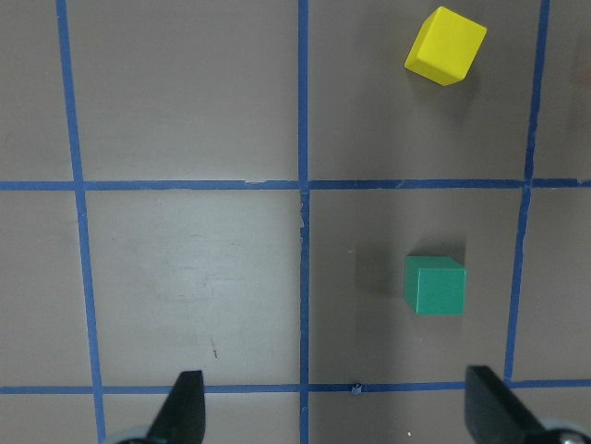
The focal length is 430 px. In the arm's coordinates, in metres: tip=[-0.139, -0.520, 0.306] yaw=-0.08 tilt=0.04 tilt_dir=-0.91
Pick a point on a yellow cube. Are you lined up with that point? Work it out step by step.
Yellow cube: pixel (448, 42)
Where the gripper would land: (304, 236)
Offset right in the image: about 0.131 m
Offset up in the image: about 0.185 m
Image right, in the arm's axes = (cos(yaw), sin(yaw)) = (cos(-0.08), sin(-0.08)) = (0.997, -0.080)
Image up, in the arm's axes = (-sin(yaw), cos(yaw)) = (0.080, 0.997)
Move = offset right * image right + offset up * image up = 0.131 * (0.997, -0.080) + 0.185 * (0.080, 0.997) = (0.145, 0.174) m
Target = tip + move = (-0.139, -0.520) + (0.145, 0.174) = (0.006, -0.346) m
Distance to move = sqrt(0.145^2 + 0.174^2) = 0.226 m
Lined up (within 0.02 m)? 0.226 >= 0.02, so no
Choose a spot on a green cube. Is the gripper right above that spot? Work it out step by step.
Green cube: pixel (434, 279)
Where the gripper would land: (304, 236)
Offset right in the image: about 0.128 m
Offset up in the image: about -0.038 m
Image right, in the arm's axes = (cos(yaw), sin(yaw)) = (cos(-0.08), sin(-0.08)) = (0.997, -0.080)
Image up, in the arm's axes = (-sin(yaw), cos(yaw)) = (0.080, 0.997)
Move = offset right * image right + offset up * image up = 0.128 * (0.997, -0.080) + (-0.038) * (0.080, 0.997) = (0.125, -0.048) m
Target = tip + move = (-0.139, -0.520) + (0.125, -0.048) = (-0.014, -0.568) m
Distance to move = sqrt(0.125^2 + (-0.048)^2) = 0.134 m
Lined up (within 0.02 m)? 0.134 >= 0.02, so no
